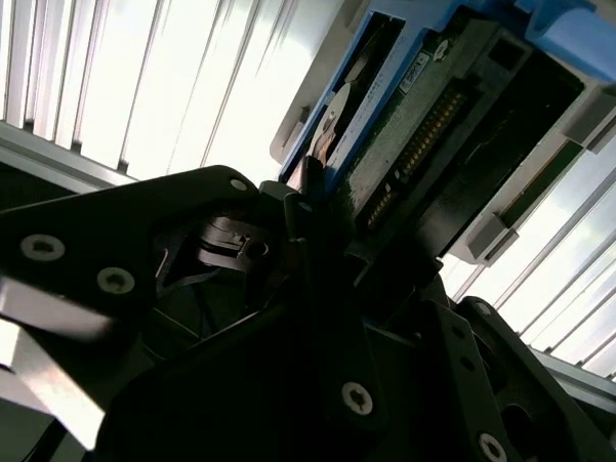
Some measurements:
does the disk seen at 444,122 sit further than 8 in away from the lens No.
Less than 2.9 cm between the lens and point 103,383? No.
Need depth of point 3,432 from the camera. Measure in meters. Approx. 1.113 m.
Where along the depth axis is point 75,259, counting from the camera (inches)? Approx. 2.7 in.
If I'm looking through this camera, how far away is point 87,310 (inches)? Approx. 2.5 in.
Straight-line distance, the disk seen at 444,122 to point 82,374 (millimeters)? Approx. 93 mm.
